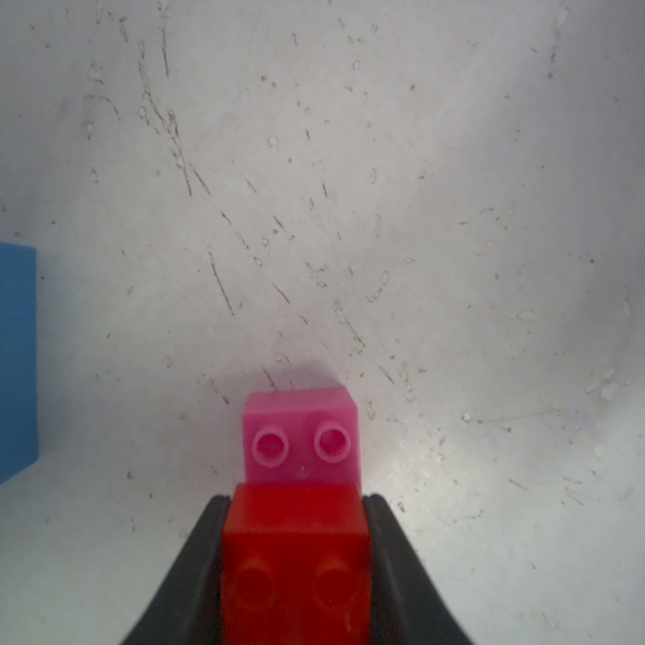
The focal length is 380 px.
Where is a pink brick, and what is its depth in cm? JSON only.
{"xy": [299, 427], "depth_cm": 10.0}
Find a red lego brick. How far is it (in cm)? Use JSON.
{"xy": [295, 531], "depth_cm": 8.1}
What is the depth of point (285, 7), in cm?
11.6
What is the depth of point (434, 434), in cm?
12.1
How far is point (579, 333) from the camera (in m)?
0.121
